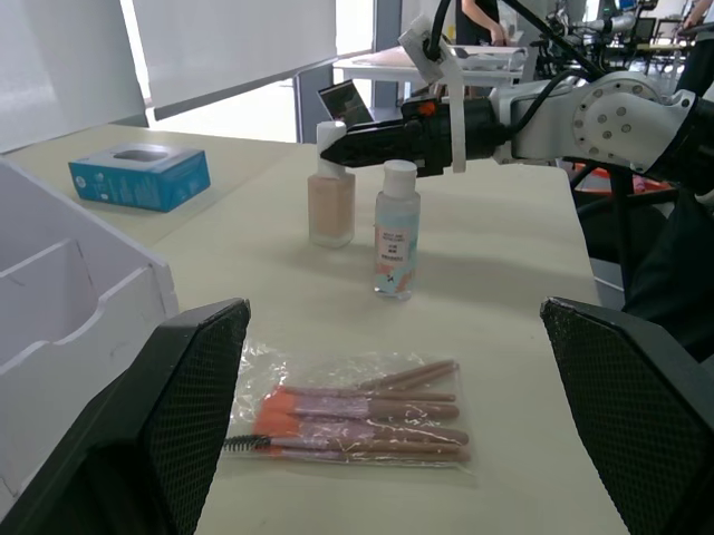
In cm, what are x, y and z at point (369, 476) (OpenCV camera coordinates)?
(0.7, 10.1, 20.7)

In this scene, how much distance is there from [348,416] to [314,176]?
0.228 metres

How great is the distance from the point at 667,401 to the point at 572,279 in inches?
12.45

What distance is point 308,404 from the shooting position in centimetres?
24.5

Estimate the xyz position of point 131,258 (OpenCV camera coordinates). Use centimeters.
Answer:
(-12.8, -0.4, 24.9)

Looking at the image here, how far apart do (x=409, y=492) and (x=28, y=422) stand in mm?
172

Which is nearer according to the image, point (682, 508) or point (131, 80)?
point (682, 508)

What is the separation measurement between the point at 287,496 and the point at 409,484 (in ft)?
0.188

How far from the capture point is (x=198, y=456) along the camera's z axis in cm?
7.1

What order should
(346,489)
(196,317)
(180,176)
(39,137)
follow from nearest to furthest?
(196,317) < (346,489) < (180,176) < (39,137)

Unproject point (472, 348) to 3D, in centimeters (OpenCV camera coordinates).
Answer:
(7.7, 5.4, 28.5)

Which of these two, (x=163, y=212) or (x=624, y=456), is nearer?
(x=624, y=456)

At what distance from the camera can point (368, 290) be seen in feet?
1.134

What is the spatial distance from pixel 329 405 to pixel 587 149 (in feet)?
0.845

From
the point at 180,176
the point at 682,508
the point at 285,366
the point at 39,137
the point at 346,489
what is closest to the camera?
the point at 682,508

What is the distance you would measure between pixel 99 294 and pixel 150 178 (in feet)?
0.767

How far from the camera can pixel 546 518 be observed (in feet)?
0.618

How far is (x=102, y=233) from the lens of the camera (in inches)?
9.78

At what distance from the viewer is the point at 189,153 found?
502 mm

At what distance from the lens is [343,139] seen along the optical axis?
361 mm

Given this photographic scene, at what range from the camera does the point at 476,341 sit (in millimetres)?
290

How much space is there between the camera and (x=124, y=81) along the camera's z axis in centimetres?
90.5
